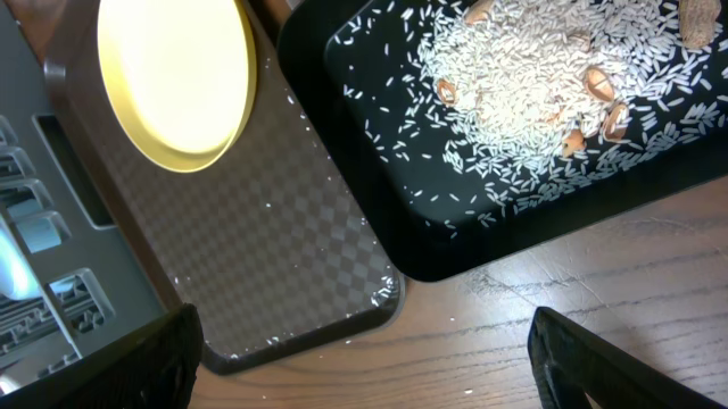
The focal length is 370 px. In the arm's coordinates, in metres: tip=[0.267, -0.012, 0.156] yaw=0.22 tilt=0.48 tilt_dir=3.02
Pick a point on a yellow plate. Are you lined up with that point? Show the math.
Yellow plate: at (175, 43)
Spot straight below the gripper: (475, 195)
Offset right in the image ≈ -0.261 m
Offset up in the image ≈ 0.106 m
Image right, in the arm's axes = (cos(yaw), sin(yaw)) = (cos(0.22), sin(0.22)) = (0.976, 0.218)
Image up, in the arm's axes = (-sin(yaw), cos(yaw)) = (-0.218, 0.976)
Move = offset right × image right + offset up × image up = -0.261 × (0.976, 0.218) + 0.106 × (-0.218, 0.976) = (-0.278, 0.047) m
Target = tip + move = (0.267, -0.012) + (-0.278, 0.047) = (-0.011, 0.035) m
Length of the move = √((-0.278)² + 0.047²) = 0.282 m
Lined up (within 0.02 m)? 0.282 ≥ 0.02, so no
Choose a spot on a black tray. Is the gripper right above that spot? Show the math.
Black tray: at (430, 256)
Spot straight below the gripper: (475, 195)
Offset right in the image ≈ -0.025 m
Offset up in the image ≈ -0.043 m
Image right, in the arm's axes = (cos(yaw), sin(yaw)) = (cos(0.22), sin(0.22)) = (0.976, 0.218)
Image up, in the arm's axes = (-sin(yaw), cos(yaw)) = (-0.218, 0.976)
Move = offset right × image right + offset up × image up = -0.025 × (0.976, 0.218) + (-0.043) × (-0.218, 0.976) = (-0.015, -0.047) m
Target = tip + move = (0.267, -0.012) + (-0.015, -0.047) = (0.252, -0.059) m
Length of the move = √((-0.015)² + (-0.047)²) = 0.049 m
Lined up (within 0.02 m)? 0.049 ≥ 0.02, so no
